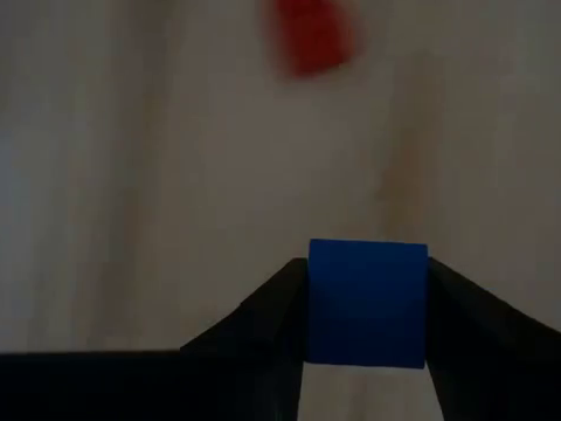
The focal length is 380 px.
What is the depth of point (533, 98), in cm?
17.3
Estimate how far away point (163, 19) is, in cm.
18.3
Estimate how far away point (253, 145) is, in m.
0.183
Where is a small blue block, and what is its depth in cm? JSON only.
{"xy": [367, 301], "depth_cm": 9.2}
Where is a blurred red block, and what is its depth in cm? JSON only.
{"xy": [311, 33], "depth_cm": 15.8}
